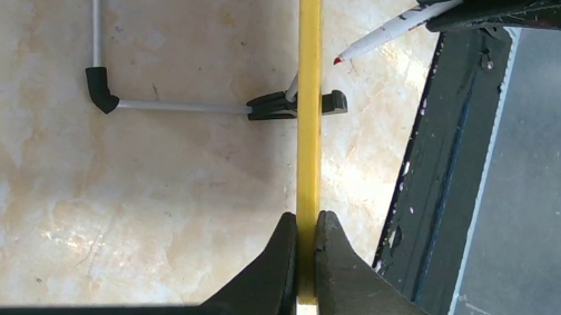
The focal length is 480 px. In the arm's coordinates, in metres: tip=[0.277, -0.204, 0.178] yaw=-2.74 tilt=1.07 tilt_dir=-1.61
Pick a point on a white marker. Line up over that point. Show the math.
White marker: at (414, 17)
Spot straight below the gripper: (135, 206)
Error right in the picture ≈ 0.102 m
Error up in the picture ≈ 0.099 m
Picture right, in the arm's axes = (cos(yaw), sin(yaw)) = (cos(-2.74), sin(-2.74)) = (-0.920, -0.391)
Picture up, in the arm's axes = (-sin(yaw), cos(yaw)) = (0.391, -0.920)
Move = error right · picture right + error up · picture up = 0.102 · (-0.920, -0.391) + 0.099 · (0.391, -0.920) = (-0.055, -0.131) m
Goal = tip + move = (0.277, -0.204) + (-0.055, -0.131) = (0.222, -0.335) m
Length of the move = √((-0.055)² + (-0.131)²) = 0.142 m
Lined up already (within 0.02 m)? 0.142 ≥ 0.02, so no
